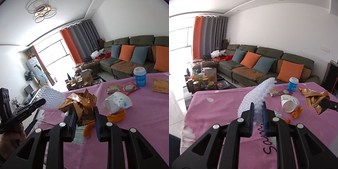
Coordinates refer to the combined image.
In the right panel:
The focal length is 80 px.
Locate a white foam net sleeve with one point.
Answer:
(256, 93)

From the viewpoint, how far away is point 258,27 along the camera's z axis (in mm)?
1934

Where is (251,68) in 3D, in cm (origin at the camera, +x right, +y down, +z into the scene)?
(-3.9, -37.2, 181.8)

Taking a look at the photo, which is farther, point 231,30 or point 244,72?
point 231,30

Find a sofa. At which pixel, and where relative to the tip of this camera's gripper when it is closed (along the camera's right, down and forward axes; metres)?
(274, 66), offset (0.428, -0.416, 1.473)

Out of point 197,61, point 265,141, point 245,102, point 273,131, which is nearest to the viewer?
point 273,131

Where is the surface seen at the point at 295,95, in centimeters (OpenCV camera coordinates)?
(23.6, 6.3, 39.8)

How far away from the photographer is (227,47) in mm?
2763

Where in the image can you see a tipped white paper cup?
[289,104]

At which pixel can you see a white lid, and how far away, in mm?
(294,79), 407 mm

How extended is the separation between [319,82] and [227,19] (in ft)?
14.45

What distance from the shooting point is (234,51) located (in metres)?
2.44

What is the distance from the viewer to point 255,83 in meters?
1.31

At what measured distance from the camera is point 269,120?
0.07m

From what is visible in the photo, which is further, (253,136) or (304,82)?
(304,82)

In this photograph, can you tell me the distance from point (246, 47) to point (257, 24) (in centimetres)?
82.8

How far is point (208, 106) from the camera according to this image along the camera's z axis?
26.6 centimetres

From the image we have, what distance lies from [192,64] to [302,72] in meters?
2.75

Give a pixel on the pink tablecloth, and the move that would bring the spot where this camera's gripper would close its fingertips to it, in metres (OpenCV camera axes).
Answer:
(215, 110), offset (-0.149, 0.061, 0.129)

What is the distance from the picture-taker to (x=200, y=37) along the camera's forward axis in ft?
7.67

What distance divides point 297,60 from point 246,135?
1.65 m

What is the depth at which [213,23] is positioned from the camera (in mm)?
2430
